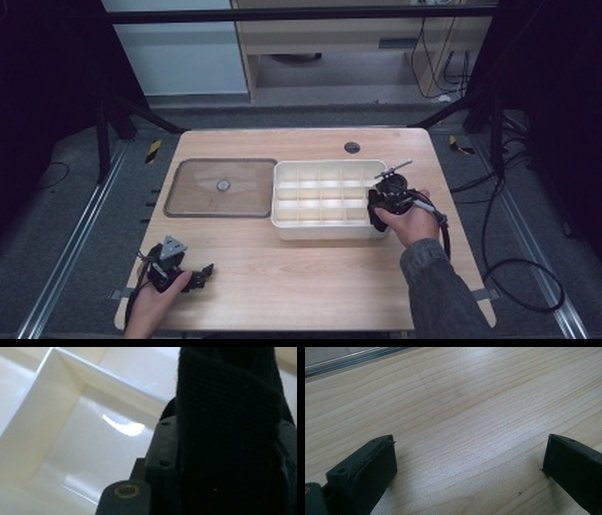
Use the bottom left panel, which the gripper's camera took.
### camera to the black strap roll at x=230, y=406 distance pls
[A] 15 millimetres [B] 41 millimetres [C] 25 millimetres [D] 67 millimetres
[D]

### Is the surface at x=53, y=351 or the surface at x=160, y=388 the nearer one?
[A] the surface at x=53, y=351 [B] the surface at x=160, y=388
[A]

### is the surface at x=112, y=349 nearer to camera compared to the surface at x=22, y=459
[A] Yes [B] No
[B]

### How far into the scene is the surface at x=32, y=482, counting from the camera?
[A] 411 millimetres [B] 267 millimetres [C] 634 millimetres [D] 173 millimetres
[D]

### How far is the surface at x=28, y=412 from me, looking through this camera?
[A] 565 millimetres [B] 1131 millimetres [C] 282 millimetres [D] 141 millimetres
[D]

